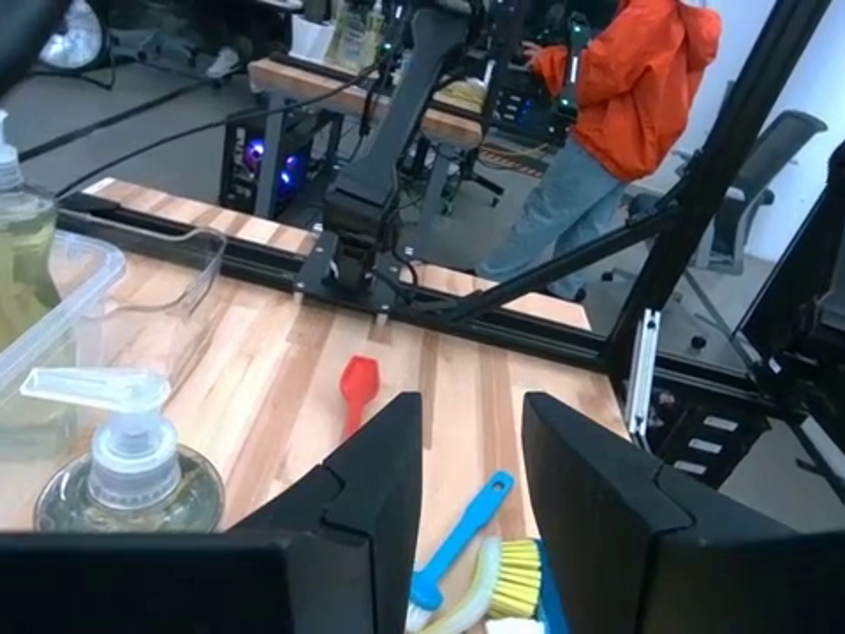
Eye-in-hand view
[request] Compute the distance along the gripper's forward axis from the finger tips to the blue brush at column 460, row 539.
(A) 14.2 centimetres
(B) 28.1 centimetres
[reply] (B)
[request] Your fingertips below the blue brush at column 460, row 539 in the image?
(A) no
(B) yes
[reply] (A)
